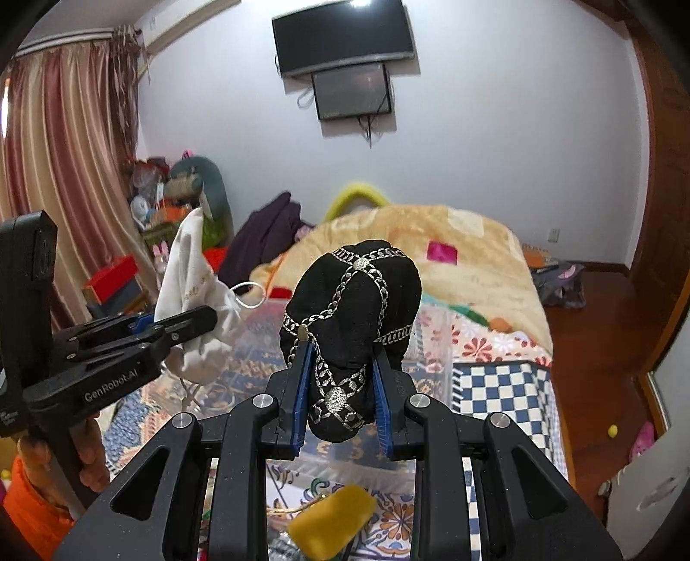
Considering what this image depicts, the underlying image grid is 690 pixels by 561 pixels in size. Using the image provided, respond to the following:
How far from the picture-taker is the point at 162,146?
5.010 ft

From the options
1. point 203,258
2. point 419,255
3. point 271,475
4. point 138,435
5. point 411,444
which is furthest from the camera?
point 419,255

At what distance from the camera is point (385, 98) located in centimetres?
108.2

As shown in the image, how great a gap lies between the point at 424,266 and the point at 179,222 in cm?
142.5

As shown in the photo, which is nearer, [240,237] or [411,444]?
[411,444]

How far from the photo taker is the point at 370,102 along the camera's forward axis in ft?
3.65

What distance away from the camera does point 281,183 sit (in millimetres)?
1547

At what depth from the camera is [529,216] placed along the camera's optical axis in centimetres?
126.8

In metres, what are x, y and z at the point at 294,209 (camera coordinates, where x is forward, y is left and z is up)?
(0.984, 0.163, 0.292)

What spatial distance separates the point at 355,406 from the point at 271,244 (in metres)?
0.82

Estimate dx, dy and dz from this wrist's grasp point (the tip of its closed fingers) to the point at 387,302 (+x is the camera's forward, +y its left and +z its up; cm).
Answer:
(-1.3, -2.1, 2.9)

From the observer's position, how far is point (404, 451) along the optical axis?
0.214 feet

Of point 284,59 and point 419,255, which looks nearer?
point 419,255

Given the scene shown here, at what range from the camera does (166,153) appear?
1.56m

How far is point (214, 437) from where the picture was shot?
0.06 metres

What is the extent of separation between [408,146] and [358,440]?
1.43 m

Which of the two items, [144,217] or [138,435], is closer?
[138,435]

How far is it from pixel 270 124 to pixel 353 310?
1623 millimetres

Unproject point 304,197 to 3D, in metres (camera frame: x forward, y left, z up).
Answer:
(1.572, 0.202, 0.544)

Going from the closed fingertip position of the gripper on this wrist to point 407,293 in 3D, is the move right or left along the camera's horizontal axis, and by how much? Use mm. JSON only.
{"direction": "right", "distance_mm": 32}

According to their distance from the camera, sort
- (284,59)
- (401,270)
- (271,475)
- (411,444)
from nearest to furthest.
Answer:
(411,444) → (401,270) → (271,475) → (284,59)

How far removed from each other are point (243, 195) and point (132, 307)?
40.92 inches

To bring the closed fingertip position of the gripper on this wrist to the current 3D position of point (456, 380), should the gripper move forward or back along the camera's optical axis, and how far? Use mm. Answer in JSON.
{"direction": "forward", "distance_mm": 115}

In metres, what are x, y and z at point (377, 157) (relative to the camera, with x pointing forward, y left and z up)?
(1.341, -0.221, 0.712)

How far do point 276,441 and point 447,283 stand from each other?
54.2 centimetres

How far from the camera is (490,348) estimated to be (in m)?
0.29

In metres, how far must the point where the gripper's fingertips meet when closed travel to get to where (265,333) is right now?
0.22
